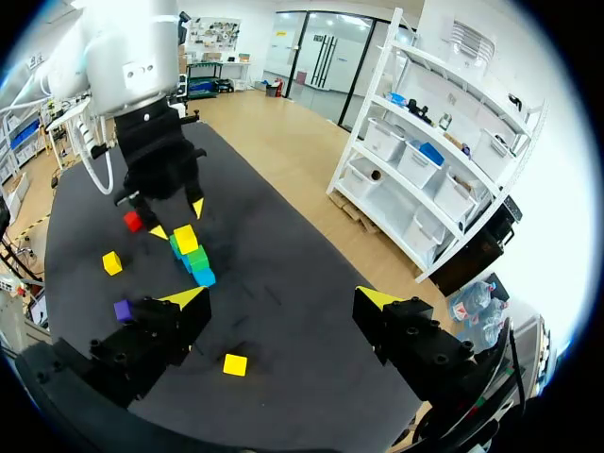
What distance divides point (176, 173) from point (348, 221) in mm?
1504

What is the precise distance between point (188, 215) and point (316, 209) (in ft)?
4.01

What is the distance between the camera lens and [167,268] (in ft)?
1.03

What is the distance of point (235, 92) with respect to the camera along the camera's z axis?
3298mm

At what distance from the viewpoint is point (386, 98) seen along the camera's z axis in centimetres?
107.2

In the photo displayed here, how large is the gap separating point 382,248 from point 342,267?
119.9cm

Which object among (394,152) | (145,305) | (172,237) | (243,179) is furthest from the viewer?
(394,152)

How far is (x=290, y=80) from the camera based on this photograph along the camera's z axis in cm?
314.5

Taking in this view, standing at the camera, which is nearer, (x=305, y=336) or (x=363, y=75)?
(x=305, y=336)

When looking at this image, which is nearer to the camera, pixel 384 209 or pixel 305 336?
pixel 305 336

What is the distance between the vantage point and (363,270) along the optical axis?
125.4 centimetres

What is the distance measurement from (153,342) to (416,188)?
1.39 meters

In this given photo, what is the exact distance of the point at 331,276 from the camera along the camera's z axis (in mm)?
386

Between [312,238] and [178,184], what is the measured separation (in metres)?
0.33

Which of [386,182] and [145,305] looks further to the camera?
[386,182]

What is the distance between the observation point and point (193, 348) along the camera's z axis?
23.7 cm

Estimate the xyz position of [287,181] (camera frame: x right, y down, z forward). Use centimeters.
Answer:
(-1.8, -33.2, 170.7)

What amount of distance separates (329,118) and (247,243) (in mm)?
3343

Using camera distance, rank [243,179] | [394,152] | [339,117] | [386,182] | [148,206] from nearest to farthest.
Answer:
1. [148,206]
2. [243,179]
3. [394,152]
4. [386,182]
5. [339,117]

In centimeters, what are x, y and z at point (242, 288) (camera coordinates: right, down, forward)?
(-8.3, 12.0, 33.0)

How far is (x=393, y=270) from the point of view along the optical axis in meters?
1.30

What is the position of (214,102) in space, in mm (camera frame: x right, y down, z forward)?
(-1255, -1981, 2765)

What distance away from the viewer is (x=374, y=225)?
149.7 centimetres
